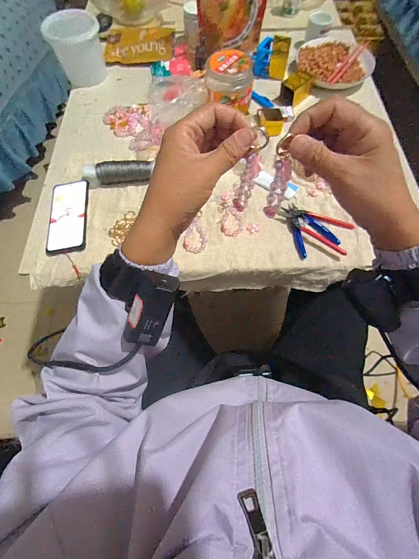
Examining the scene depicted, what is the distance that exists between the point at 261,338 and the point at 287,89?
610 millimetres

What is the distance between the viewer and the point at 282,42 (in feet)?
2.226

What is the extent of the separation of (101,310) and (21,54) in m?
1.464

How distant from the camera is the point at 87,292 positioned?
0.903ft

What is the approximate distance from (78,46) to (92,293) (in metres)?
0.743

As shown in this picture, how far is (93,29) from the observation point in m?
0.668

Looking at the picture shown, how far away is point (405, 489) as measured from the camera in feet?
0.542

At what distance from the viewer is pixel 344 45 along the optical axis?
2.469 feet

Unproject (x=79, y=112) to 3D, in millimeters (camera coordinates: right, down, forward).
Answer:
(-331, -426, 707)

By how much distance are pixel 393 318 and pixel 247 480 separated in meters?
0.215

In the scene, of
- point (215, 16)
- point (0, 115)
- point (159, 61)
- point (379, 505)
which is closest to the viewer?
point (379, 505)

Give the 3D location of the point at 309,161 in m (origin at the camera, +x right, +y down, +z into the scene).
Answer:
(0.093, -0.110, 0.258)

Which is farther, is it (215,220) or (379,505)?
(215,220)

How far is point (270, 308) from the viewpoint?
26.07 inches

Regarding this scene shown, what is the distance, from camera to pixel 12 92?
1.073m

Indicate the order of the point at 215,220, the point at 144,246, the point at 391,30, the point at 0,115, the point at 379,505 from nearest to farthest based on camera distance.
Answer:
the point at 379,505, the point at 144,246, the point at 215,220, the point at 0,115, the point at 391,30

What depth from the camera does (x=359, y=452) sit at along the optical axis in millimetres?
185

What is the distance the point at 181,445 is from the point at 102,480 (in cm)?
5.7

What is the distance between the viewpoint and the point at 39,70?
49.32 inches

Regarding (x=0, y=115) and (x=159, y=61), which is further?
(x=0, y=115)

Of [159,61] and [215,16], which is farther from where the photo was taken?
[159,61]

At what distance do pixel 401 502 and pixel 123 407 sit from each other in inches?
9.57

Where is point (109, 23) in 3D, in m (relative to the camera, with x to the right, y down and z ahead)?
(-0.296, -0.757, 0.821)
